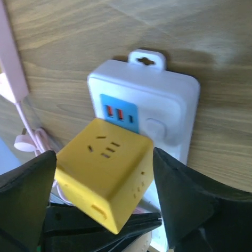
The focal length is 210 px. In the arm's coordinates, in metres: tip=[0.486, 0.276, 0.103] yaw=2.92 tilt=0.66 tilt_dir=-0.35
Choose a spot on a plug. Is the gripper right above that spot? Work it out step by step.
Plug: at (104, 171)
Where the gripper would land: (103, 153)
Offset right in the image ≈ 0.009 m
Offset up in the image ≈ 0.000 m
Image right, in the arm's axes = (cos(yaw), sin(yaw)) = (cos(2.92), sin(2.92)) = (-0.976, 0.220)
Image up, in the arm's axes = (-sin(yaw), cos(yaw)) = (-0.220, -0.976)
Move = offset right × image right + offset up × image up = 0.009 × (-0.976, 0.220) + 0.000 × (-0.220, -0.976) = (-0.009, 0.002) m
Goal = tip + move = (0.486, 0.276) + (-0.009, 0.002) = (0.477, 0.278) m
Distance to move = √((-0.009)² + 0.002²) = 0.009 m
Lined up (within 0.02 m)? 0.009 < 0.02, so yes
